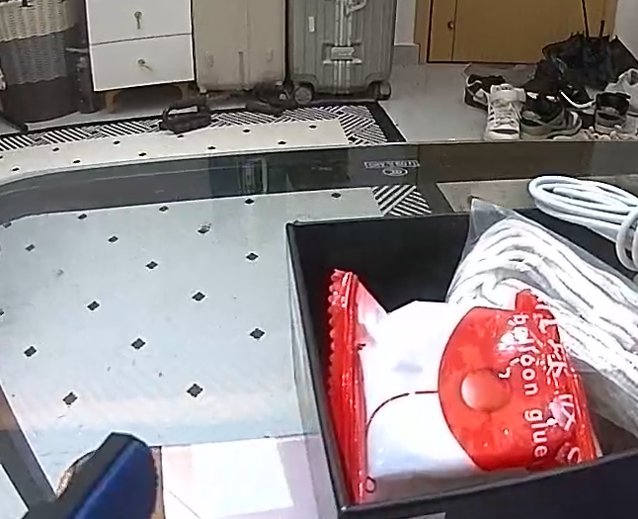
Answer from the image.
### Please tell me the depth of the point at (390,129) as seen from the camera. Use centimeters. Answer in a sentence.
The image puts the point at (390,129) at a depth of 174 cm.

### Report the depth value at the point at (133,33). Use centimeters. Answer in a sentence.
The point at (133,33) lies at roughly 178 cm from the camera.

### please estimate depth for the point at (545,10)
Use centimeters. Answer in a sentence.
The point at (545,10) lies at roughly 232 cm from the camera.

### Does the point at (300,238) appear deeper in the image than the point at (168,89)? Yes or no?
No.

### Range to the point at (61,36)? Use centimeters. Answer in a sentence.
The z-distance from the camera to the point at (61,36) is 179 cm.

### Find the distance between the point at (81,152) and the point at (545,10). Use centimeters. Answer in a sentence.
The straight-line distance between the point at (81,152) and the point at (545,10) is 193 cm.

### Depth reading at the point at (81,152)? Use centimeters. Answer in a sentence.
From where the picture was taken, the point at (81,152) is about 165 cm away.

### What distance is there between the point at (168,89) and the point at (390,129)? Use centimeters. Answer in a sentence.
The distance of the point at (168,89) from the point at (390,129) is about 78 cm.

